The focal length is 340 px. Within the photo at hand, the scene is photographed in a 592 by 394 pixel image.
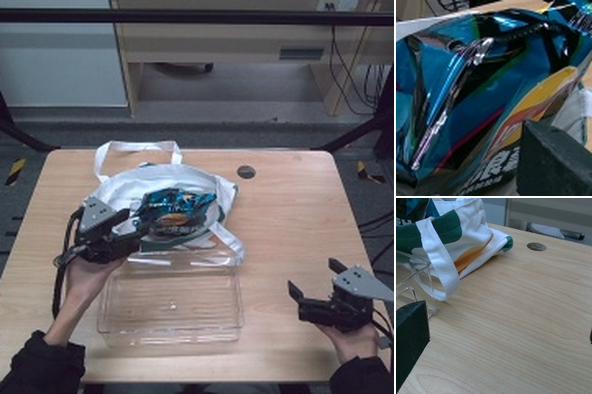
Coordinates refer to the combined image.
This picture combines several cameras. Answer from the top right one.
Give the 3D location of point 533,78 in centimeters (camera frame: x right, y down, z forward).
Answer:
(1.4, -0.7, 13.9)

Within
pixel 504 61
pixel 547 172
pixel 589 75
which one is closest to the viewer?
pixel 547 172

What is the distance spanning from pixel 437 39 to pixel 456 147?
1.74 inches

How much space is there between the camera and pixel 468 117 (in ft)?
0.42

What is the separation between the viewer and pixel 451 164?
0.431 feet

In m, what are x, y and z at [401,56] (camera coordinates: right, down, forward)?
(-0.030, -0.014, 0.110)

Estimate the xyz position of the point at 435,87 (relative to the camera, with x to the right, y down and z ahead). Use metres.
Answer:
(-0.020, -0.003, 0.113)

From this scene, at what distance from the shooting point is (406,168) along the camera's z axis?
125 mm

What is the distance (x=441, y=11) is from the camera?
171.8 centimetres

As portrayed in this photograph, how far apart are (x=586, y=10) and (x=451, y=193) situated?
0.347 feet

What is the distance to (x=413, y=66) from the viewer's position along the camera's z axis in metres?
0.10

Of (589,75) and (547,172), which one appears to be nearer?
(547,172)

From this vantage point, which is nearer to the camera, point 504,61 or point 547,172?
point 547,172

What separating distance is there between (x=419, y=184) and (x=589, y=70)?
0.40 meters

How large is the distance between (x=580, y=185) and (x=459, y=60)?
0.06m

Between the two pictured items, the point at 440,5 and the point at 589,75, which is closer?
the point at 589,75

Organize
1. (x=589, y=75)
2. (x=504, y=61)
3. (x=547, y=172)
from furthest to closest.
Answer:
(x=589, y=75) > (x=504, y=61) > (x=547, y=172)

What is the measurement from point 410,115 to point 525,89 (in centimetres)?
5.1

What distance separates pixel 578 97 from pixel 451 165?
12.5 cm

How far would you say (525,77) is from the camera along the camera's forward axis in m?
0.14

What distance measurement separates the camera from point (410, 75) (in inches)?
4.14

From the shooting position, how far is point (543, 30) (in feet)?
0.45

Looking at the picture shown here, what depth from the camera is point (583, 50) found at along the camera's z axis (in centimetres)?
15.8
